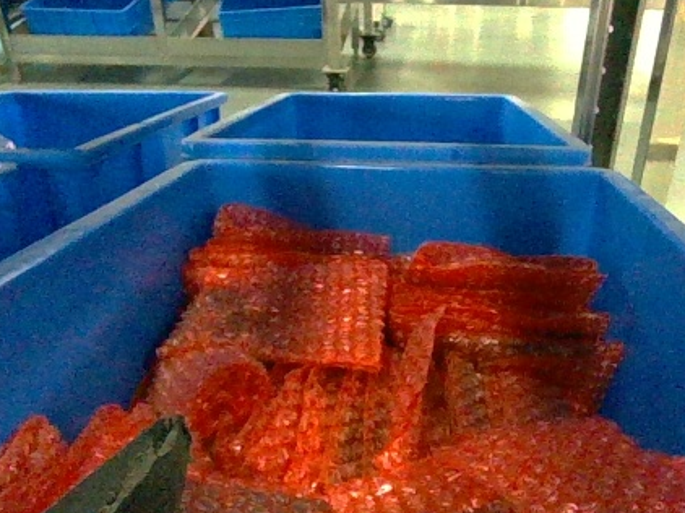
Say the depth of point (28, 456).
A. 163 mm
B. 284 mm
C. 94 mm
B.
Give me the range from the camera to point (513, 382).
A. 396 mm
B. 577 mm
A.
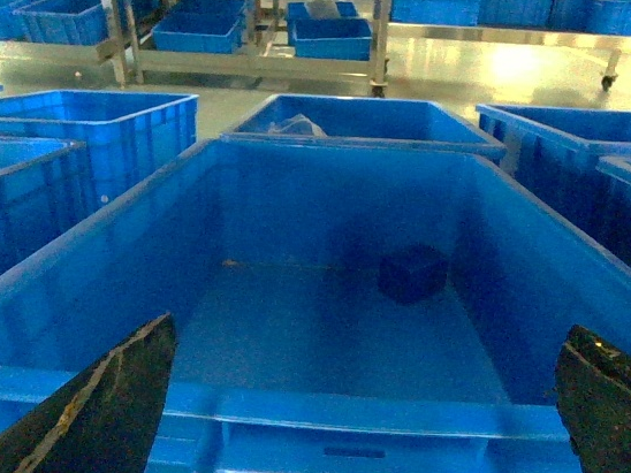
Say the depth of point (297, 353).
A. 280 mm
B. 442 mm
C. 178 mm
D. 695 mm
B.
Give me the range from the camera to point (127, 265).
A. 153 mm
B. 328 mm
B.
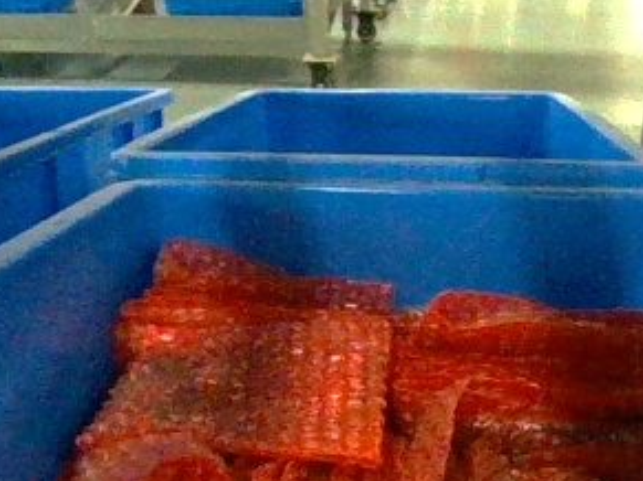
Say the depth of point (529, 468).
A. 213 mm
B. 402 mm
B.
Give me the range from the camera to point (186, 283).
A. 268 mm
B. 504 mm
B.
